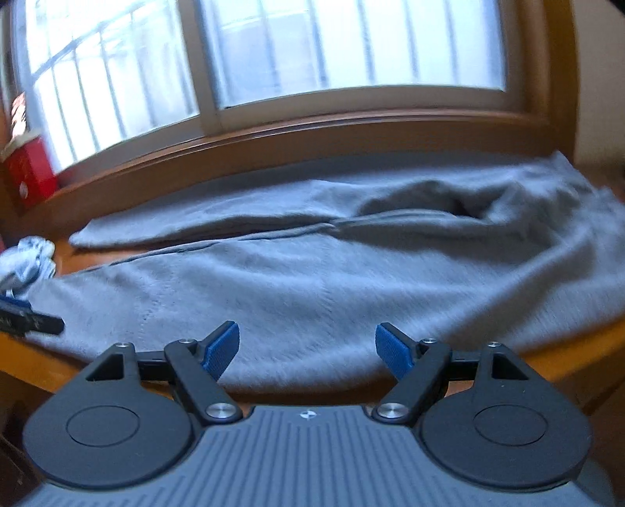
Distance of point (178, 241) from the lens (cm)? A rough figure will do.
about 35cm

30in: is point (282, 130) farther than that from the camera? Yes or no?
no

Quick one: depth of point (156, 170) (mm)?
about 492mm

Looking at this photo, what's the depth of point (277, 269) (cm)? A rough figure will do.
about 26cm

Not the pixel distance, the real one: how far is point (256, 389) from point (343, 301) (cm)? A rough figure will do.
about 9cm

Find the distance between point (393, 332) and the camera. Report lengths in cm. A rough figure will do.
about 12cm

